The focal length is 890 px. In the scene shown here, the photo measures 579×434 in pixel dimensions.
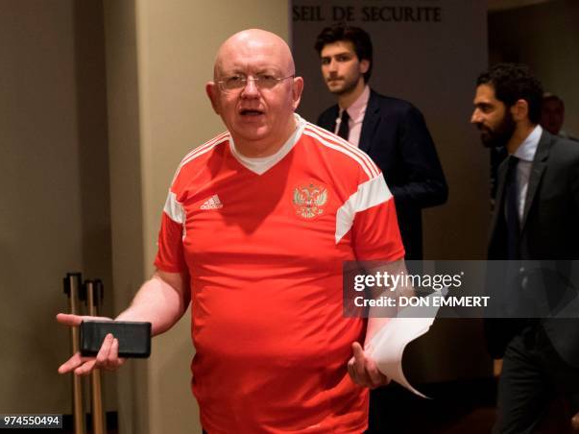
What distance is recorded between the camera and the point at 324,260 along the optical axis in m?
2.12

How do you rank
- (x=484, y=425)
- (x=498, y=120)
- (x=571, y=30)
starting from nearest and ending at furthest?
(x=498, y=120) < (x=484, y=425) < (x=571, y=30)

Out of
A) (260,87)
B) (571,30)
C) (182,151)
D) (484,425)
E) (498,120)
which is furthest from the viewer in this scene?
(571,30)

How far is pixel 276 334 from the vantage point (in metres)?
2.12

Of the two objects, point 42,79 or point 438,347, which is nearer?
point 42,79

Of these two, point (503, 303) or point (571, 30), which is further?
point (571, 30)

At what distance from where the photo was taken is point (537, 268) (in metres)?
3.27

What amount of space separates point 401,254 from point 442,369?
3.42m

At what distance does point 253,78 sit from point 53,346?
247 centimetres

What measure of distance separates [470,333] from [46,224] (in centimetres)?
275

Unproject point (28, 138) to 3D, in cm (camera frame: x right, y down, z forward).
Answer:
(-119, -36, 405)

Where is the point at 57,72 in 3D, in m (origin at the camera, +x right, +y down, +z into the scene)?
(-1.06, -0.66, 4.07)

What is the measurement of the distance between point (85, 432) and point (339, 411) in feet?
6.12

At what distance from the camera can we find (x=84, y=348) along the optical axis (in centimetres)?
202

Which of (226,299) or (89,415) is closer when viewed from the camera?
(226,299)

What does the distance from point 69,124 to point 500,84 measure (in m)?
1.93

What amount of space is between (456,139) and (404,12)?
2.69 ft

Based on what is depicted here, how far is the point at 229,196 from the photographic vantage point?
2.18 m

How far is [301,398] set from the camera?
213 cm

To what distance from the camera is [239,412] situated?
2.14 metres

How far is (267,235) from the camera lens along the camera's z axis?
212 centimetres

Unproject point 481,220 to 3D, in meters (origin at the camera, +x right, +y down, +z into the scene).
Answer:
(1.18, 0.02, 5.47)

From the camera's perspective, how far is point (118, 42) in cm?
330
